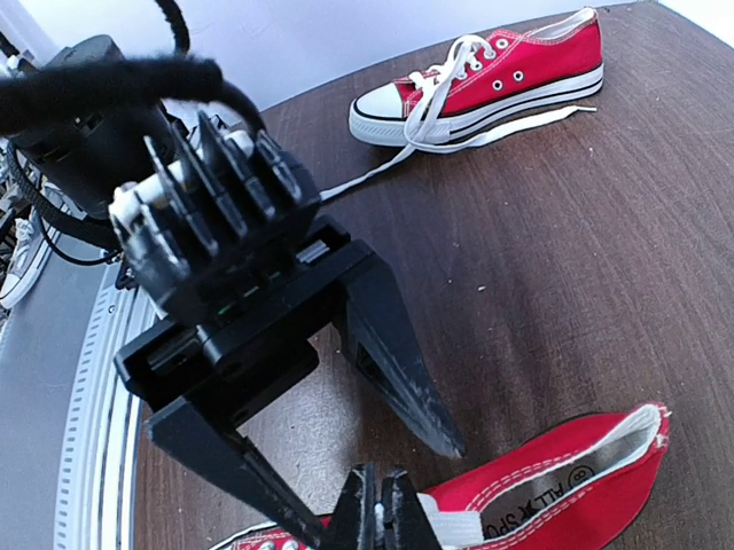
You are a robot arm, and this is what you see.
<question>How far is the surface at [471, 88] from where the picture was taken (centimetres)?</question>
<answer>The camera is 28.7 cm from the surface at [471, 88].</answer>
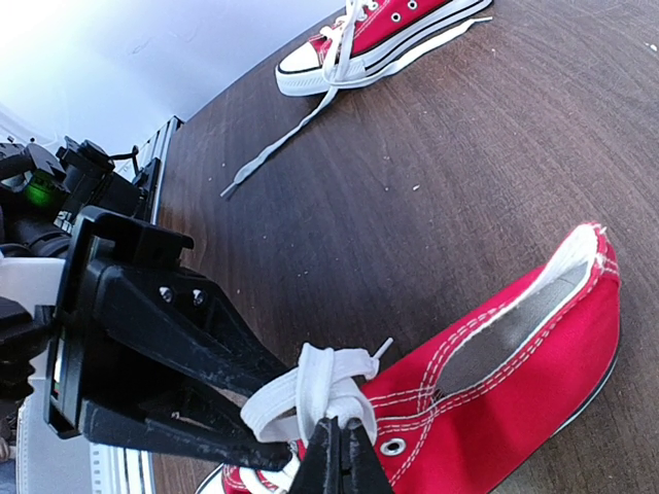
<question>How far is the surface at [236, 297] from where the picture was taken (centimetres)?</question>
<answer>The camera is 26.5 cm from the surface at [236, 297].</answer>
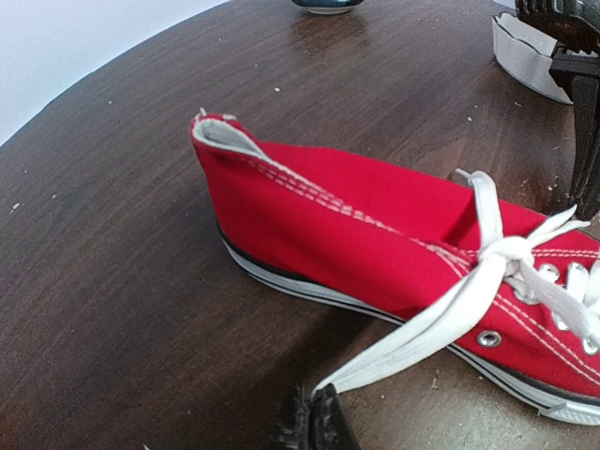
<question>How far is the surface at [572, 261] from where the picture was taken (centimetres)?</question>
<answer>The camera is 10.6 cm from the surface at [572, 261].</answer>
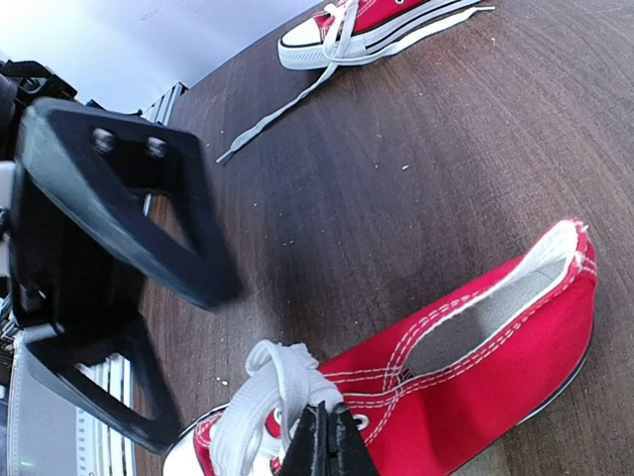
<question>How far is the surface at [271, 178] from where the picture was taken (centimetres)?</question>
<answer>The camera is 28.1 cm from the surface at [271, 178].</answer>
